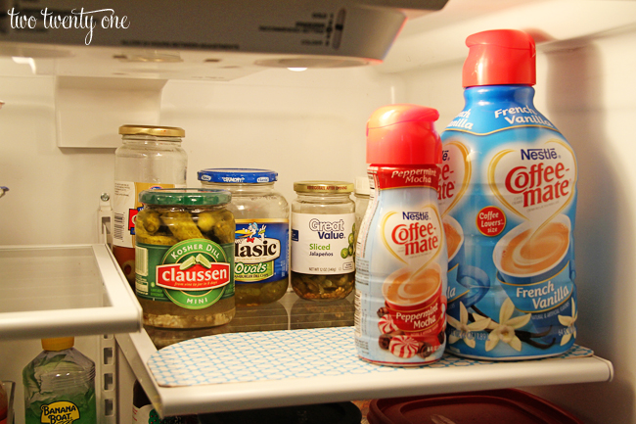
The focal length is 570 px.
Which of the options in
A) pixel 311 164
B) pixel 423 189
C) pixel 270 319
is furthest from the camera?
pixel 311 164

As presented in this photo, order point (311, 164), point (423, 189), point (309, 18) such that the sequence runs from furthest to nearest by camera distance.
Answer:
point (311, 164)
point (423, 189)
point (309, 18)

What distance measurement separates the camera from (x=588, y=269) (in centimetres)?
76

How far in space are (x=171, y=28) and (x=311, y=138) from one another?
0.65 metres

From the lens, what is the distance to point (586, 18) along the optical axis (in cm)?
68

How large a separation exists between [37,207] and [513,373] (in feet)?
2.62

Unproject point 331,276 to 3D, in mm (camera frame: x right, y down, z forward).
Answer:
(20, 100, 887)

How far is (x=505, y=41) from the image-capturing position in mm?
659

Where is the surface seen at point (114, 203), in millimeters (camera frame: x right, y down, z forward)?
(-315, -14, 890)

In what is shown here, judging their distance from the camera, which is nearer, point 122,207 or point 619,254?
point 619,254

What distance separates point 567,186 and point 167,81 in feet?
2.27

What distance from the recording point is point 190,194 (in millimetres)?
706

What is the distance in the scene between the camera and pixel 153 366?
2.02 ft

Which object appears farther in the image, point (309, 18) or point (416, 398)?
point (416, 398)

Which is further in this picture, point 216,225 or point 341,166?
point 341,166

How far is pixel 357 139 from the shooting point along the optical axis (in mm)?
1171

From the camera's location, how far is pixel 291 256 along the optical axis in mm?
915

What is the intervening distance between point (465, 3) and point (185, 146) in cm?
56

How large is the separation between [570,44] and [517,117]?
174mm

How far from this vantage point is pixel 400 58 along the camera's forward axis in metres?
1.05

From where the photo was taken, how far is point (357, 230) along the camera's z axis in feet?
3.11

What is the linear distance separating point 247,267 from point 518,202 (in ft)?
1.27

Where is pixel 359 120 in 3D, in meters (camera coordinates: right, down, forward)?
(0.08, -0.19, 1.17)
